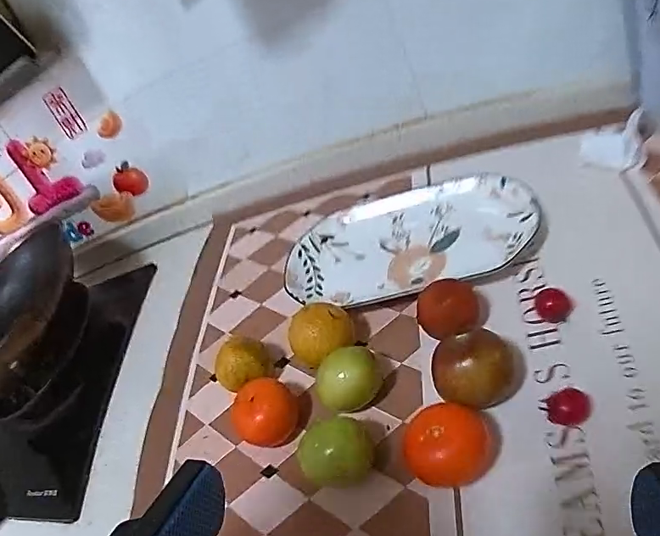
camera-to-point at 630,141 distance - 20.0 inches
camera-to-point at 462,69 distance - 24.4 inches
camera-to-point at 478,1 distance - 21.8 inches
